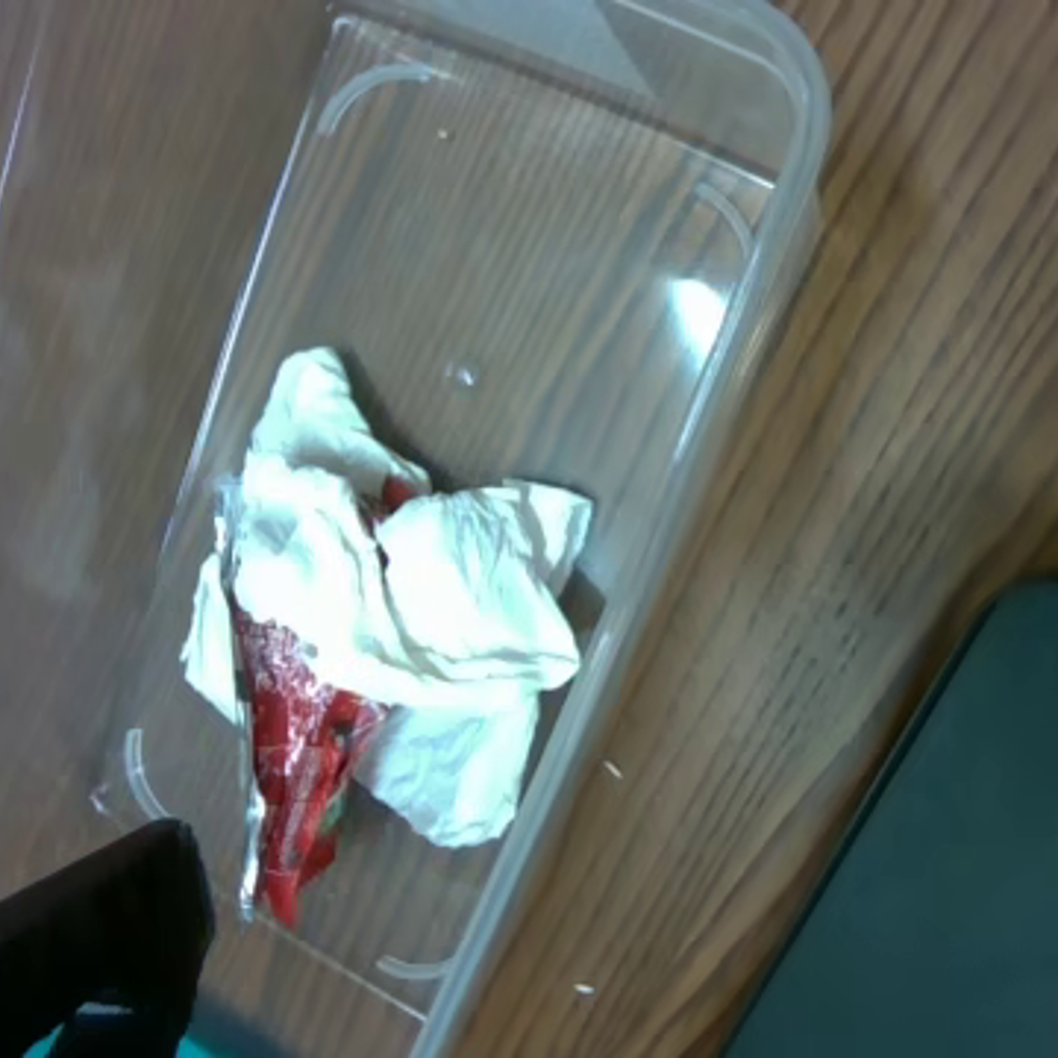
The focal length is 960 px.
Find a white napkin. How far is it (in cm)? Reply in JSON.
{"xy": [436, 633], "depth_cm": 26.0}
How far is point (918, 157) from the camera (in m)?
0.244
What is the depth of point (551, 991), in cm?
30.7
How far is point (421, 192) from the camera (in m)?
0.283
